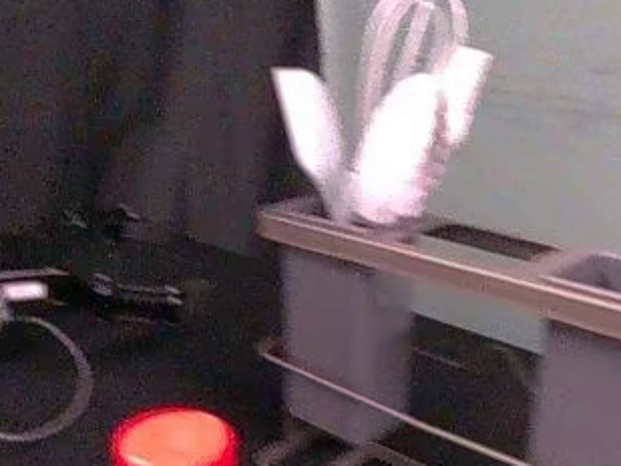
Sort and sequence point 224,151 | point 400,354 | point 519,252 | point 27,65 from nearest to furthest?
1. point 519,252
2. point 400,354
3. point 27,65
4. point 224,151

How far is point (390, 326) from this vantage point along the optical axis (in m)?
0.403

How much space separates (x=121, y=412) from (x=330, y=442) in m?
0.141

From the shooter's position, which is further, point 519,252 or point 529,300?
point 519,252

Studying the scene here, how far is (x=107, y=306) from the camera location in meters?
0.470

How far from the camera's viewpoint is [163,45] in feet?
3.233

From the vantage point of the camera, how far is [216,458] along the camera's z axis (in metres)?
0.197

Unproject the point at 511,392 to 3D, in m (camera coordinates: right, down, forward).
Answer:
(0.144, 0.115, 0.562)

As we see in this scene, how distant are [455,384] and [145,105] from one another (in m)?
0.585

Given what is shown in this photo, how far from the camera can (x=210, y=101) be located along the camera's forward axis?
1016mm

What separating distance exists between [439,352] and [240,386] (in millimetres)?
167

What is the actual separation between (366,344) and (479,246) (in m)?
0.075

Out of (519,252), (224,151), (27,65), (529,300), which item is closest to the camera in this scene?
(529,300)

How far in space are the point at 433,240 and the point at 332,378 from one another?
0.314 feet

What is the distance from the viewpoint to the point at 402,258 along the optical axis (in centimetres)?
35.4

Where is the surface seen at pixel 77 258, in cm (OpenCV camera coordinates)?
(-14.3, 1.6, 48.6)

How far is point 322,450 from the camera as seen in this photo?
19.12 inches

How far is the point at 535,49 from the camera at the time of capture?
2.928 feet

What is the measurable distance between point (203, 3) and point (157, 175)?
219 mm

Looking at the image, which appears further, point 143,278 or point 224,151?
point 224,151

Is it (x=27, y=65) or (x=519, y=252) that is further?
(x=27, y=65)

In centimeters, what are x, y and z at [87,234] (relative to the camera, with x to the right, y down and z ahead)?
(-14.5, 0.1, 51.8)

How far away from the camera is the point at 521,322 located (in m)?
0.990
